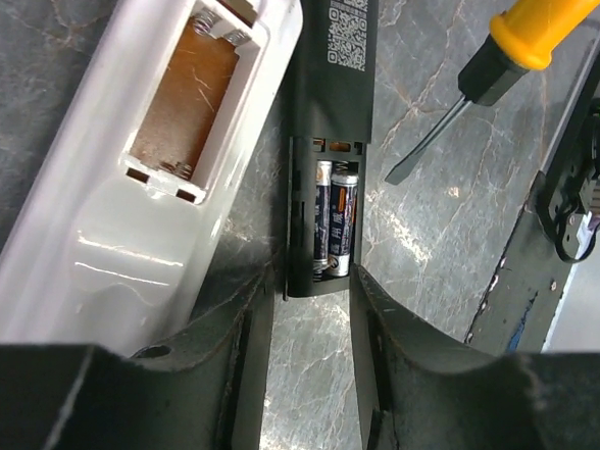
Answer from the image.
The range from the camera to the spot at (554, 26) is 9.1 cm.
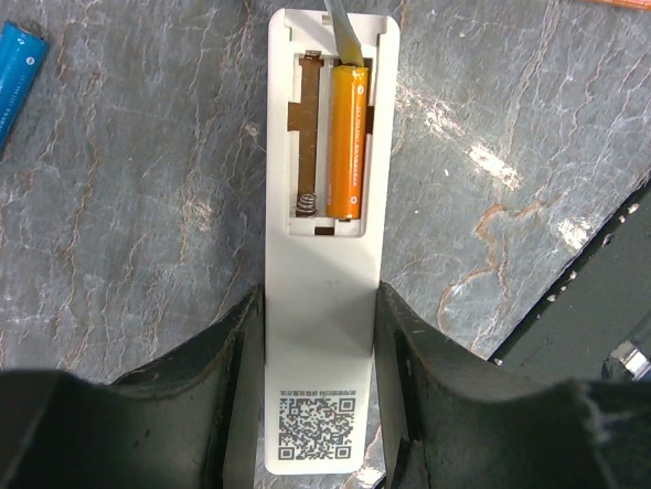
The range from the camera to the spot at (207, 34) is 12.8 cm.
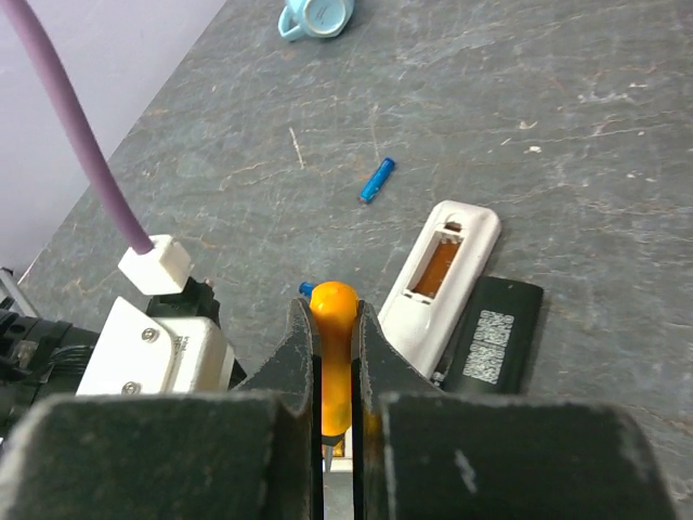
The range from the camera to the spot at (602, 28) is 31.9 cm.
